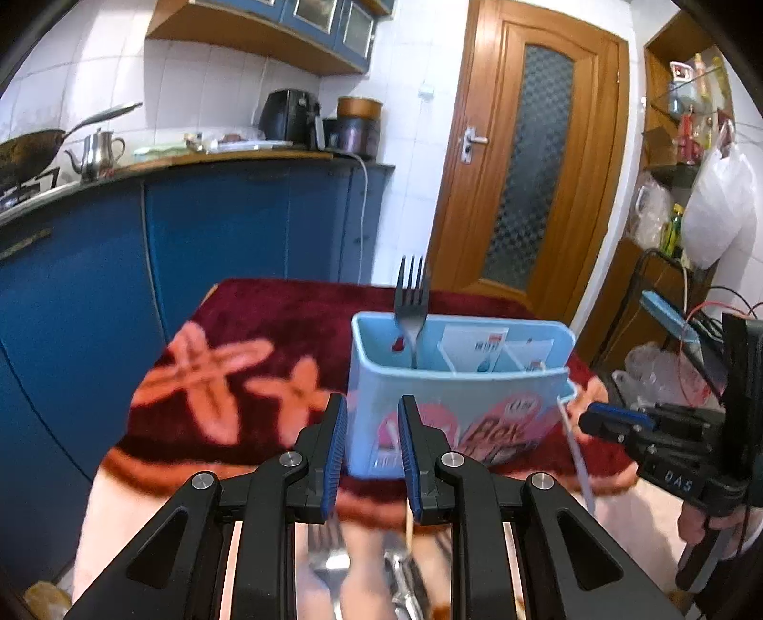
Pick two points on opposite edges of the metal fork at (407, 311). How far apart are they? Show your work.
True size ≈ 2.3 cm
Edges: (394, 310), (427, 313)
Size in pixels = √((427 - 394)² + (313 - 310)²) = 33 px
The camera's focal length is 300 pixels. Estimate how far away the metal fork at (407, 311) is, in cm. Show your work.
Depth = focal length · true size / size in pixels = 300 · 2.3 / 33 = 20.9 cm
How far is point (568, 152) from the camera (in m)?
0.954
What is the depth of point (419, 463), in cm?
7.6
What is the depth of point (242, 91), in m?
0.862
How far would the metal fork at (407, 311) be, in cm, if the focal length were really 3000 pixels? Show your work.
Depth = focal length · true size / size in pixels = 3000 · 2.3 / 33 = 209.1 cm
